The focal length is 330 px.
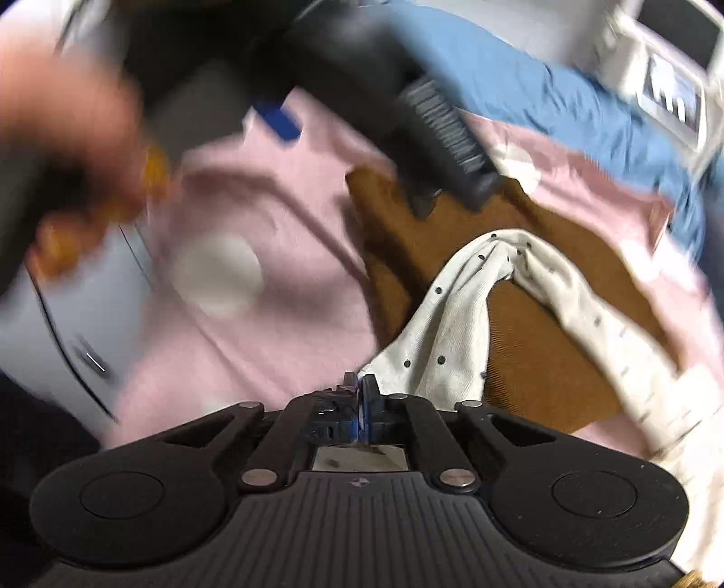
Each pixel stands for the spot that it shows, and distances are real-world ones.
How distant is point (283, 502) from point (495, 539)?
3.5 cm

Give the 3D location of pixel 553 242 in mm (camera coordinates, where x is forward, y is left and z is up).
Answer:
(265, -172, 48)

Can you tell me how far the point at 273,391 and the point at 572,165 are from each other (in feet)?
1.460

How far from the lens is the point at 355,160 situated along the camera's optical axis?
32.0 centimetres

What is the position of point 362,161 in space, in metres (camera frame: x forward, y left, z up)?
(0.318, 0.000, 0.134)

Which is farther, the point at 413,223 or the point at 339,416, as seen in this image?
the point at 413,223

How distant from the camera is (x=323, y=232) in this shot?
0.868 ft

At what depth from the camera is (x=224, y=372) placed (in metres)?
0.206

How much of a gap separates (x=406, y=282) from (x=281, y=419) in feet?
0.554

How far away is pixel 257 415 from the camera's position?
0.265ft

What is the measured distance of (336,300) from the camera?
0.771 ft

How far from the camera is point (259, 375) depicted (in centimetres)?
20.4

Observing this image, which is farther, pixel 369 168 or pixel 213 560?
pixel 369 168

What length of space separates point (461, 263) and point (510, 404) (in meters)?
0.100

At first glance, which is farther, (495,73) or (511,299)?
(495,73)

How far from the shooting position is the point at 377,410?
0.315 ft

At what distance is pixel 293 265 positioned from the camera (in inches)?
9.72
